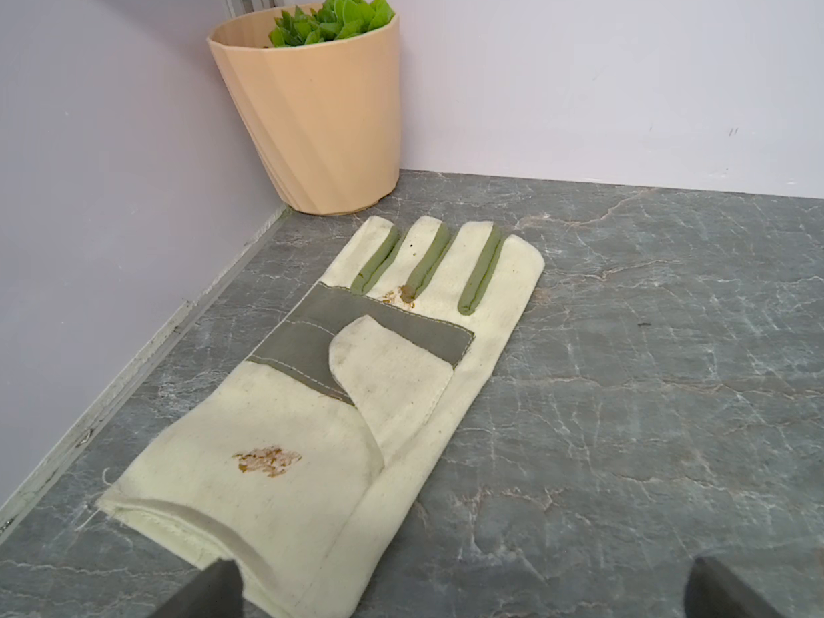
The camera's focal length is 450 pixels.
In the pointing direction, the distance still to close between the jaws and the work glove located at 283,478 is 3.7 in.
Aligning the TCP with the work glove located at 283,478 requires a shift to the left.
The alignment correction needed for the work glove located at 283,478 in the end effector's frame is 3.0 in left and 2.4 in down.
